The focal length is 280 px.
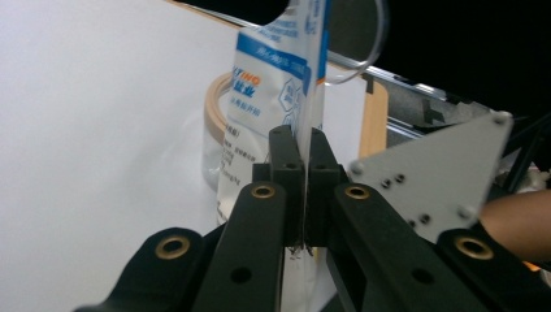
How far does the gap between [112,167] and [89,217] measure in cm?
5.0

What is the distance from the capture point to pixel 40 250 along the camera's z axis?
209 mm

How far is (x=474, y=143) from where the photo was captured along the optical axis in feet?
0.44

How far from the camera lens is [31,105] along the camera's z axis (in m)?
0.27

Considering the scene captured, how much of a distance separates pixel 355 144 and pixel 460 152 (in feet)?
0.72

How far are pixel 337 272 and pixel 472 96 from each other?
5.035ft

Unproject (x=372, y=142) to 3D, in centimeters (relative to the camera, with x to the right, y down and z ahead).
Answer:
(13.0, -1.9, 37.9)

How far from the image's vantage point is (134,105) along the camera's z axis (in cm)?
30.2

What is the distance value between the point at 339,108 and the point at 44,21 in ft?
1.25

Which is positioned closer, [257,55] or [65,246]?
[257,55]

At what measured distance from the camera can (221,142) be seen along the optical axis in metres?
0.20

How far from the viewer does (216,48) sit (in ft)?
1.28

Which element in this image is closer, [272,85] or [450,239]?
[450,239]

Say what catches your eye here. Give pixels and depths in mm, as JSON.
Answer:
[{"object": "salt pouch", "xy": [280, 83], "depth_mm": 136}]

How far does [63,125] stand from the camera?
0.27m

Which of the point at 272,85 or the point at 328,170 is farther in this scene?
the point at 272,85

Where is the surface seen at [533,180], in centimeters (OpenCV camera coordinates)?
(101.9, 9.3, 110.6)

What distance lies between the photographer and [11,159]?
0.24m
